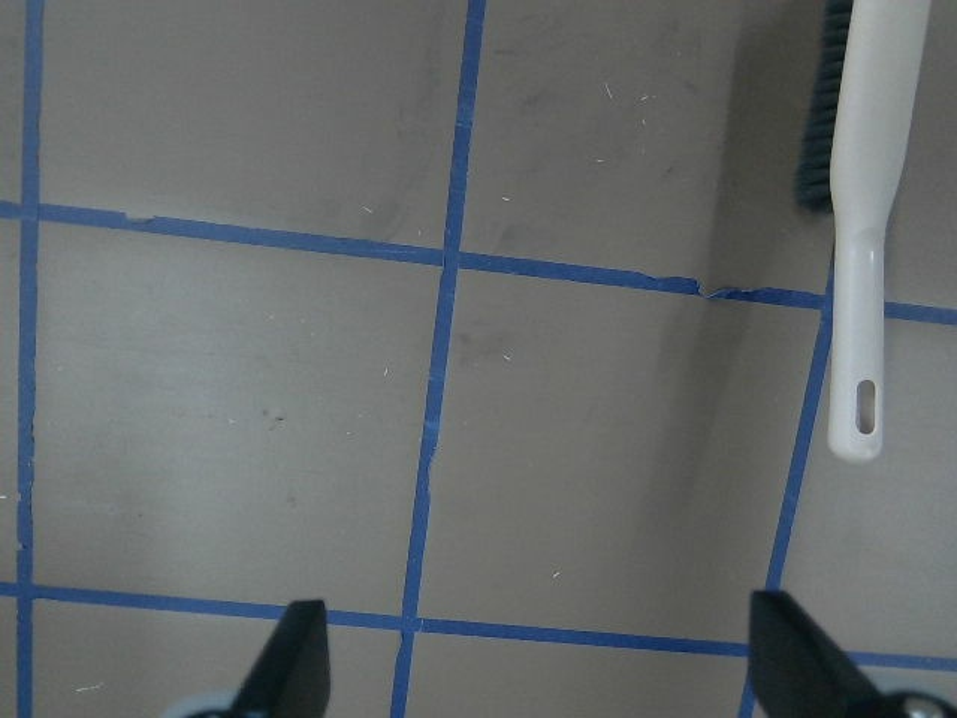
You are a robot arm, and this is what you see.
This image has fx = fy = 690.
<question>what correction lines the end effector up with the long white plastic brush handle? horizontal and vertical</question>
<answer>Right 19.1 centimeters / up 20.4 centimeters.</answer>
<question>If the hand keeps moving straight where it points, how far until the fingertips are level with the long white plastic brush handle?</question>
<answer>21.0 centimeters.</answer>
